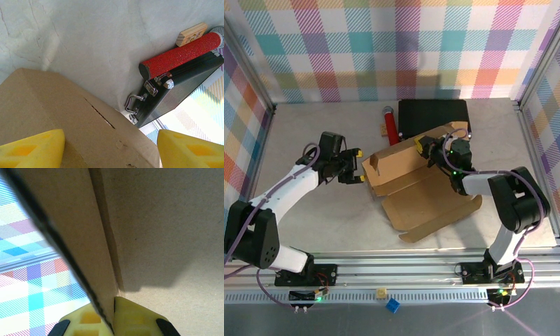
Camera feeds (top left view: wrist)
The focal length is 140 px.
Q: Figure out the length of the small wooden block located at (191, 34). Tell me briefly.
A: Roughly 68 millimetres at its longest.
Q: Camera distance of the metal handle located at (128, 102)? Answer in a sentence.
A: The depth is 418 millimetres.
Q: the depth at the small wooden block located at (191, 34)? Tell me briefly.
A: Looks like 267 millimetres.
